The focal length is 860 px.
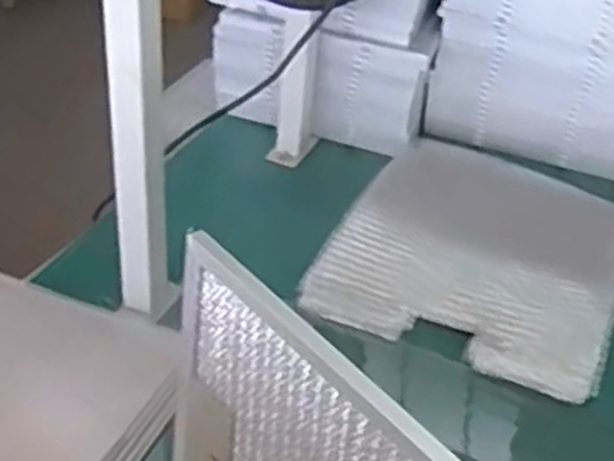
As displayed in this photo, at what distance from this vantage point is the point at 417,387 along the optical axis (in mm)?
1415

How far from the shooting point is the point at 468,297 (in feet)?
2.705

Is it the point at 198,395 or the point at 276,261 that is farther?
the point at 276,261

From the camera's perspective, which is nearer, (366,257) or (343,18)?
(366,257)

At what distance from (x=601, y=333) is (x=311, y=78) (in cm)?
44.5

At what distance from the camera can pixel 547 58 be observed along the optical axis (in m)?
0.993

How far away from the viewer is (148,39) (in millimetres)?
678

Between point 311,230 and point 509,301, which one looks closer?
point 509,301

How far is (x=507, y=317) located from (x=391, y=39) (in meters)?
0.358

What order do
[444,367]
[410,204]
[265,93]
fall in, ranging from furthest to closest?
[444,367] → [265,93] → [410,204]

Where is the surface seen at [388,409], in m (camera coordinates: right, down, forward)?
(0.038, 0.082, 0.395)

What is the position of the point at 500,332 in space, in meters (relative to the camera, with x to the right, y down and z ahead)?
(0.180, 0.095, 0.796)

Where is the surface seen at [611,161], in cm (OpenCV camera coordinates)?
(37.3, -8.4, 103.9)

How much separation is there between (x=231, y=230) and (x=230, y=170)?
0.251ft

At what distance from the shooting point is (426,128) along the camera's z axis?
1.102 meters

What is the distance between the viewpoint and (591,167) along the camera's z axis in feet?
3.429

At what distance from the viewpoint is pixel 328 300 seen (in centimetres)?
82.5

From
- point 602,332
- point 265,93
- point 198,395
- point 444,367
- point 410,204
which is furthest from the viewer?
point 444,367

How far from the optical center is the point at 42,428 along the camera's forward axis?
75.6cm

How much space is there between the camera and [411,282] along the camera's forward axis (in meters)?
0.836

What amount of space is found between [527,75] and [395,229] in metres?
0.288

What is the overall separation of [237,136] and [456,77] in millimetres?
281

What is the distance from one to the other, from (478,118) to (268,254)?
315mm
